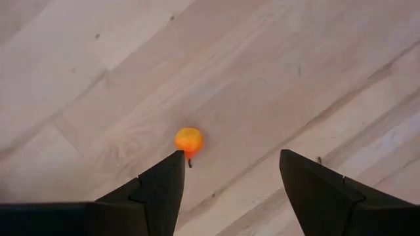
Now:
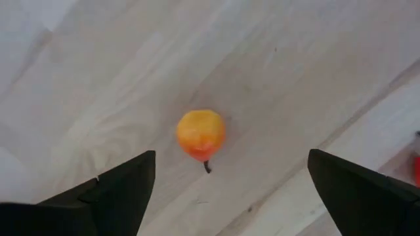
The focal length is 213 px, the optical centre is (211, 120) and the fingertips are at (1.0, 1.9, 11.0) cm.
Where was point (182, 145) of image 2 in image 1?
[177, 147]
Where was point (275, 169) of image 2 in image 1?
[233, 169]
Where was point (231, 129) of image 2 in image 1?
[208, 141]
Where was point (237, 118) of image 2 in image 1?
[213, 134]
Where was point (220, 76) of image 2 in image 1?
[204, 109]
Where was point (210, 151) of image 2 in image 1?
[193, 153]
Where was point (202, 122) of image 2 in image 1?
[190, 135]
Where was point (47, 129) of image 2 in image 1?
[92, 128]
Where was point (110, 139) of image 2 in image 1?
[131, 139]
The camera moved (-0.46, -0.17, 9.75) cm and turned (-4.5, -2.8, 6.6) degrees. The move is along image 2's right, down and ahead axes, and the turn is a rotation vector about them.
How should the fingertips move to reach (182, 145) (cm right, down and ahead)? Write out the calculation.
Match in image 1: (177, 147)
Lens distortion: small
Corrected for the turn = (177, 147) rotated by (4.5, 2.8, -6.6) degrees = (190, 133)
Disparity in y = 133 - 145 = -12 px
Pixels from centre = 133 - 120 = 13 px
Depth = (focal length * move down - pixels from centre * move ahead) / disparity = (213 * (-0.17) - 13 * 9.75) / (-12) = (-36.21 - 126.75) / (-12) = -162.96 / (-12) = 13.6 cm
Right of the camera = (x - centre x) * depth / focal length = (182 - 211) * 13.6 / 213 = -1.9 cm
Down from the camera = (y - centre y) * depth / focal length = (145 - 120) * 13.6 / 213 = 1.6 cm
Offset = (right, down, depth) - fingertips = (-1.9, 1.6, 13.6) - (1.0, 1.9, 11.0) = (-2.9, -0.3, 2.6) cm
Between the fingers? no
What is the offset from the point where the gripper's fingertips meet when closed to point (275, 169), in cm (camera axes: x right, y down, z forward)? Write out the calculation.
Match in image 1: (233, 169)
Lens distortion: small
Corrected for the turn = (233, 169) rotated by (4.5, 2.8, -6.6) degrees = (248, 149)
Disparity in x = 248 - 275 = -27 px
Pixels from centre = 248 - 211 = 37 px
Depth = (focal length * move right - pixels from centre * move ahead) / disparity = (213 * (-0.46) - 37 * 9.75) / (-27) = (-97.98 - 360.75) / (-27) = -458.73 / (-27) = 17.0 cm
Right of the camera = (x - centre x) * depth / focal length = (275 - 211) * 17.0 / 213 = 5.1 cm
Down from the camera = (y - centre y) * depth / focal length = (169 - 120) * 17.0 / 213 = 3.9 cm
Offset = (right, down, depth) - fingertips = (5.1, 3.9, 17.0) - (1.0, 1.9, 11.0) = (4.1, 2.0, 6.0) cm
Between the fingers? no
